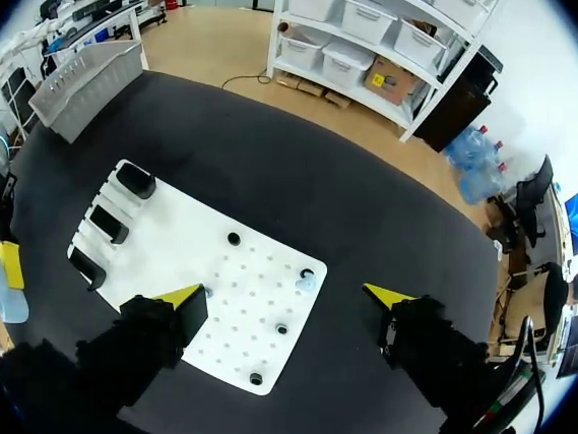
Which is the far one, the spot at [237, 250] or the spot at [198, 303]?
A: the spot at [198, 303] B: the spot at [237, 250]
B: the spot at [237, 250]
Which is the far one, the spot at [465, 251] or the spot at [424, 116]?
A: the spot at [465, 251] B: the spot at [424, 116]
B: the spot at [424, 116]
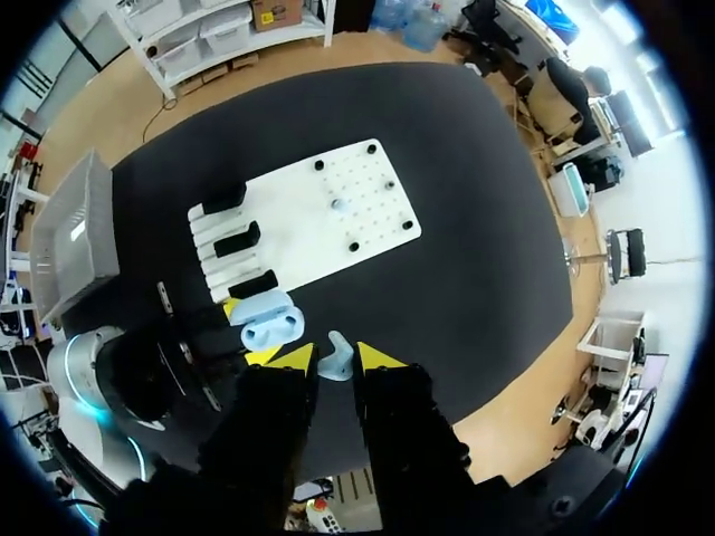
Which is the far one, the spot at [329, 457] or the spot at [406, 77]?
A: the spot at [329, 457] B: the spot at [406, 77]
B: the spot at [406, 77]
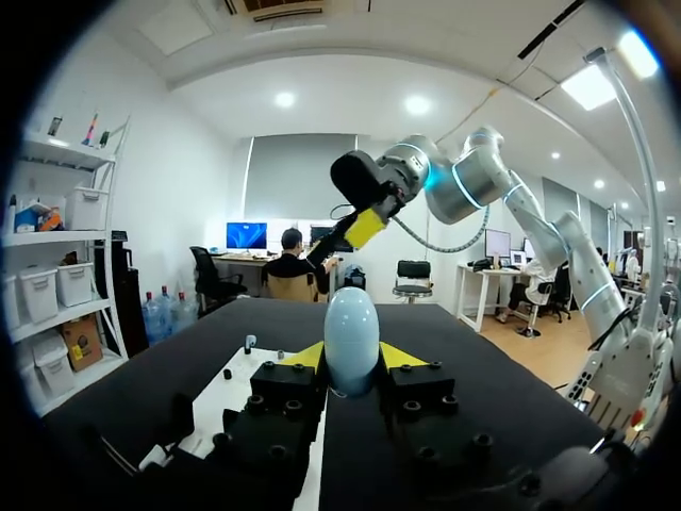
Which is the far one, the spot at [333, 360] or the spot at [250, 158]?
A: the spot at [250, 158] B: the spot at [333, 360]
A: the spot at [250, 158]
